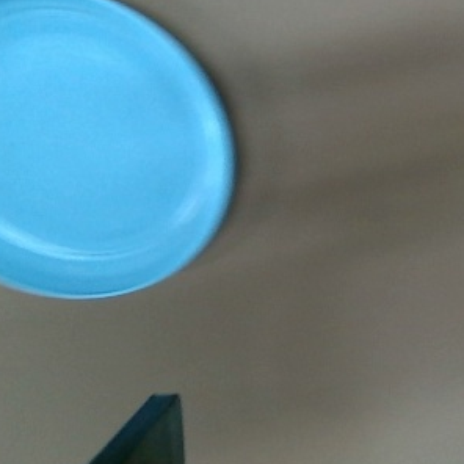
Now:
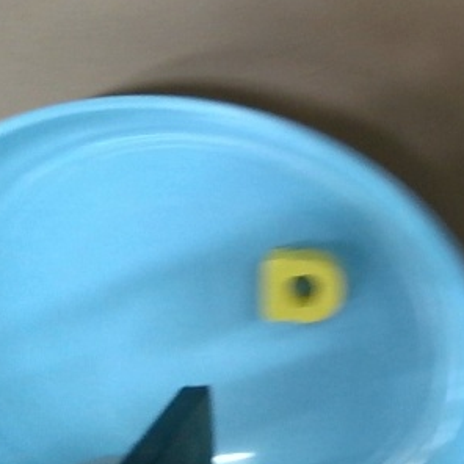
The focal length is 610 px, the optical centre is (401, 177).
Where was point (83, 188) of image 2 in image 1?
[30, 35]
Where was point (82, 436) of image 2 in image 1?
out of view
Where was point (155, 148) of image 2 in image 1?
[73, 20]
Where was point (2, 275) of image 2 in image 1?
out of view
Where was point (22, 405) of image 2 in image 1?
out of view
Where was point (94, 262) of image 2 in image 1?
[27, 78]
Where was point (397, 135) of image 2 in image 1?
[203, 41]
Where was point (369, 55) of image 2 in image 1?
out of view
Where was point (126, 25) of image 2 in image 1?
out of view
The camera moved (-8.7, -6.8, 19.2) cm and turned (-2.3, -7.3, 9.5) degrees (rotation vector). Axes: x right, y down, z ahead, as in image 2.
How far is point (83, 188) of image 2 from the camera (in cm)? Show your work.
Same point in image 1: (30, 35)
Lens distortion: small
With the camera's turn undone = (30, 35) rotated by (2.3, 7.3, -9.5) degrees = (108, 73)
Shift in y = 73 - 188 = -115 px
Pixels from centre = 73 - 177 = -104 px
Depth = (focal length * move down - pixels from centre * move ahead) / shift = (610 * (-6.8) - (-104) * 19.2) / (-115) = (-4148 - (-1996.8)) / (-115) = -2151.2 / (-115) = 18.7 cm
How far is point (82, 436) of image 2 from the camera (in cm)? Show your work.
Same point in image 1: out of view, so can't triangulate
Estimated depth ~ 22.0 cm
